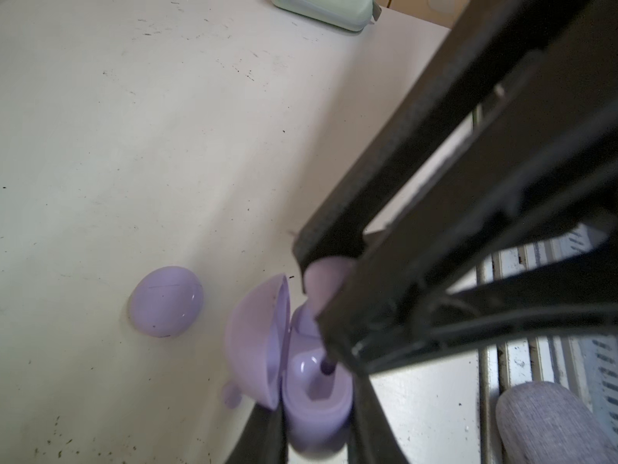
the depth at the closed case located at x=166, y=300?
~19.5cm.
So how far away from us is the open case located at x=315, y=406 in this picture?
~6.9cm.
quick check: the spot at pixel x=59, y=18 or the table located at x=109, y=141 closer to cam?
The table located at x=109, y=141.
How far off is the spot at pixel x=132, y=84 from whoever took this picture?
~32.9cm.
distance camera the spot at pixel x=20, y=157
~26.4cm.
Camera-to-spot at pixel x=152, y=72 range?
~34.5cm.
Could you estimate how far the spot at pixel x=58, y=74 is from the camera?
~32.4cm.
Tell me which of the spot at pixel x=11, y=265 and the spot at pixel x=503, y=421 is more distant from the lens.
The spot at pixel x=11, y=265.
